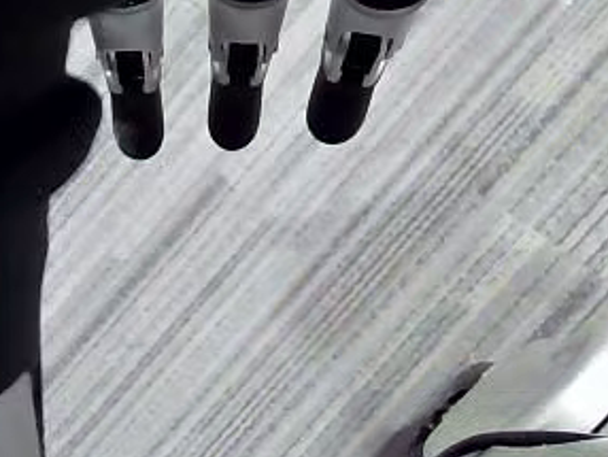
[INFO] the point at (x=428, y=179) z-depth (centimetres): 60.9
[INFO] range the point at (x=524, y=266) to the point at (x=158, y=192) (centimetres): 34.9
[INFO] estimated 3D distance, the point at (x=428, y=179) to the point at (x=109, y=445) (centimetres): 39.5
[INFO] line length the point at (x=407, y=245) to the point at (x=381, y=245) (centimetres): 2.2
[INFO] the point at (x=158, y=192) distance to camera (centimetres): 65.7
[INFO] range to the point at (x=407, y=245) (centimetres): 60.1
